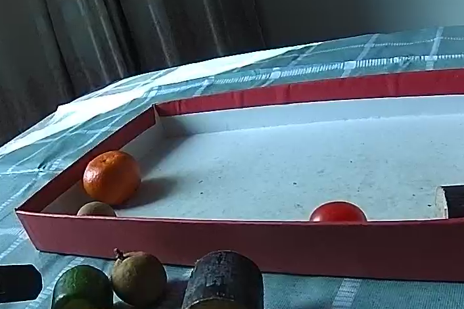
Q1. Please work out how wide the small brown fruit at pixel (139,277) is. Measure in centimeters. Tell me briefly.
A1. 2.8 centimetres

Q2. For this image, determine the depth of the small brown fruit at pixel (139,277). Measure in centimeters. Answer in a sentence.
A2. I'd estimate 23.7 centimetres.

